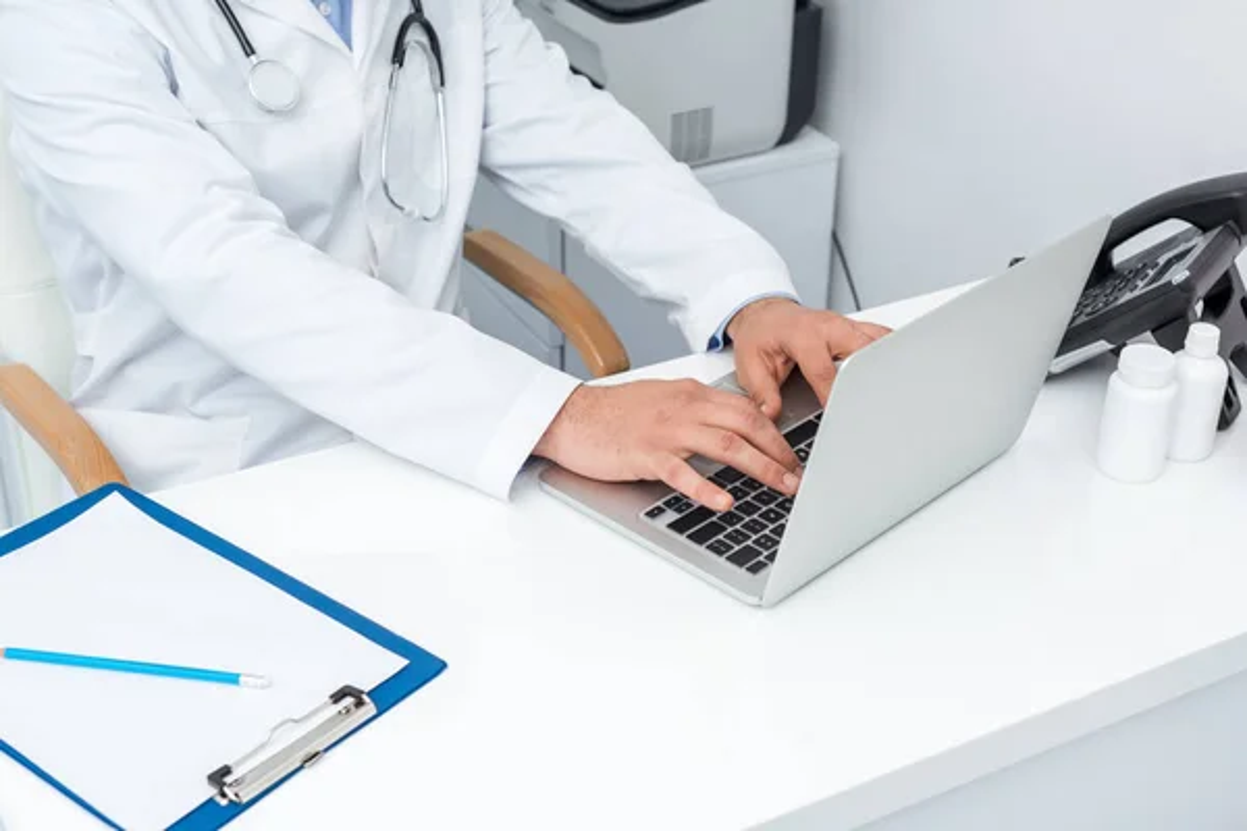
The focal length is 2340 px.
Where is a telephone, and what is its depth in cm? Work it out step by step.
Location: (1169, 279)
Edges: (1058, 372), (1245, 173)
Size in the image = sqrt((1245 - 1058)^2 + (372 - 173)^2) = 273 px
Physical size: about 18.6 cm
Depth = focal length * physical size / size in the image = 2340 * 18.6 / 273 = 159.4 cm
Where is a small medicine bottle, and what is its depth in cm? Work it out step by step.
Location: (1198, 395)
Edges: (1189, 460), (1208, 325)
Size in the image = sqrt((1208 - 1189)^2 + (460 - 325)^2) = 136 px
Physical size: about 8.8 cm
Depth = focal length * physical size / size in the image = 2340 * 8.8 / 136 = 151.4 cm
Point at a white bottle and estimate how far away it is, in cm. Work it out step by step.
Location: (1137, 414)
Edges: (1125, 480), (1150, 345)
Size in the image = sqrt((1150 - 1125)^2 + (480 - 345)^2) = 137 px
Physical size: about 8.8 cm
Depth = focal length * physical size / size in the image = 2340 * 8.8 / 137 = 150.3 cm
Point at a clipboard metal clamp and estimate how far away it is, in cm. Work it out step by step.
Location: (292, 748)
Edges: (215, 798), (370, 699)
Size in the image = sqrt((370 - 215)^2 + (798 - 699)^2) = 184 px
Physical size: about 10.0 cm
Depth = focal length * physical size / size in the image = 2340 * 10.0 / 184 = 127.2 cm
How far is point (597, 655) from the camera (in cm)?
133.5
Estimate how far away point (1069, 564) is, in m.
1.42
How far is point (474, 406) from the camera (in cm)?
152.5
